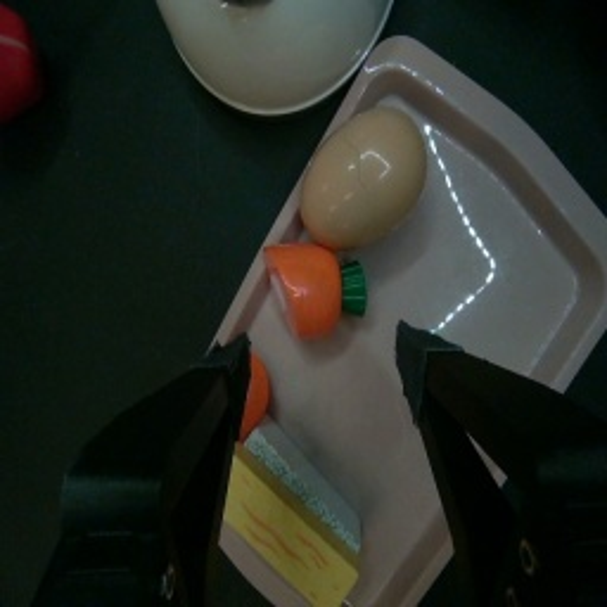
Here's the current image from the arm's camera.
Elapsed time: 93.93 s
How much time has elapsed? The elapsed time is 93.93 s.
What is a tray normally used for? A tray is used for holding or carrying items.
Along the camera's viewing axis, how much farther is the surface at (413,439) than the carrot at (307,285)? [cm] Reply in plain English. By about 2.9 cm.
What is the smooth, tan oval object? A toy egg
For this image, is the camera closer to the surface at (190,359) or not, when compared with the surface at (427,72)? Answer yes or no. no
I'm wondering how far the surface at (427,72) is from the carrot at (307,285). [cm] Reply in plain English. It comes to 9.9 cm.
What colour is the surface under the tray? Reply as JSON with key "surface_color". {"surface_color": "dark green"}
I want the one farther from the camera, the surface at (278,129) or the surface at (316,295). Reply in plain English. The surface at (278,129) is more distant.
